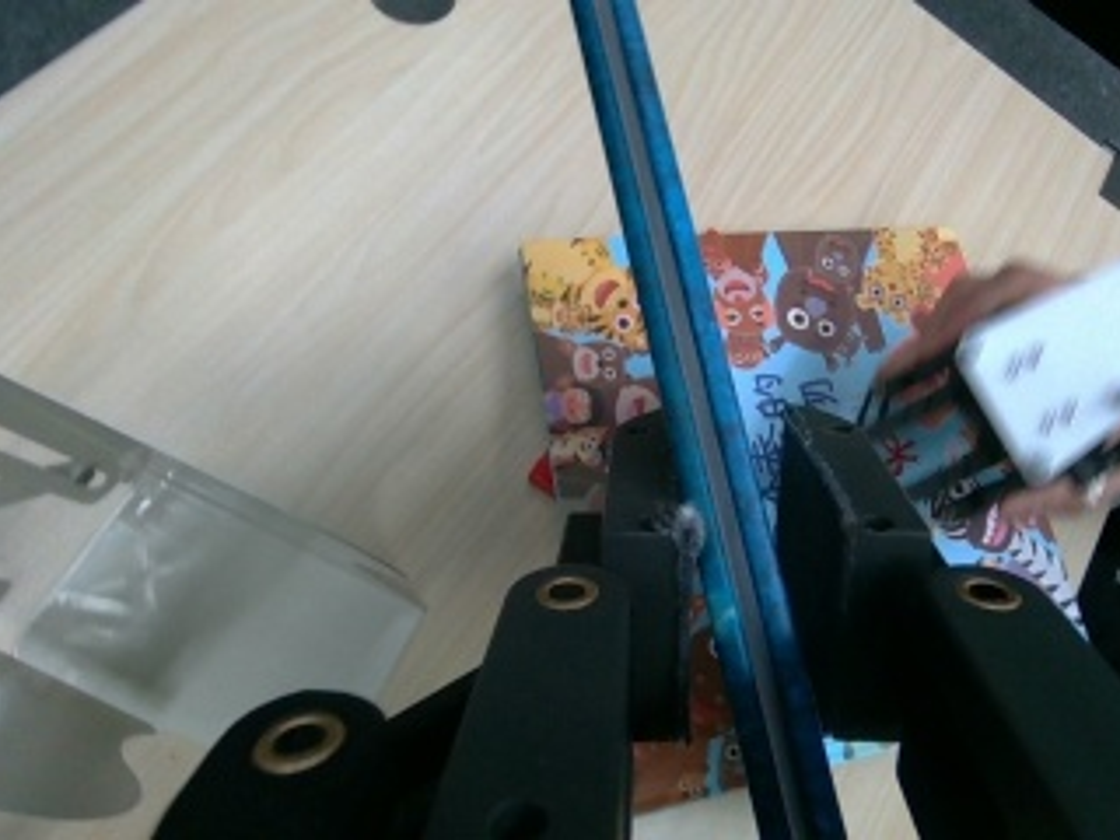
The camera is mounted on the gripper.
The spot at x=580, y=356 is 0.03 m above the table.
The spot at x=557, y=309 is 0.03 m above the table.
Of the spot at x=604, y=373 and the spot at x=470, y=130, the spot at x=604, y=373 is higher.
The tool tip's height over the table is 0.27 m.
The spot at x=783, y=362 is 0.03 m above the table.
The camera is 0.37 m above the table.
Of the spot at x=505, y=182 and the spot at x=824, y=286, the spot at x=824, y=286 is higher.
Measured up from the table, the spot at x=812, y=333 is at 0.03 m.
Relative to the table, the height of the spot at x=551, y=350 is 0.03 m.
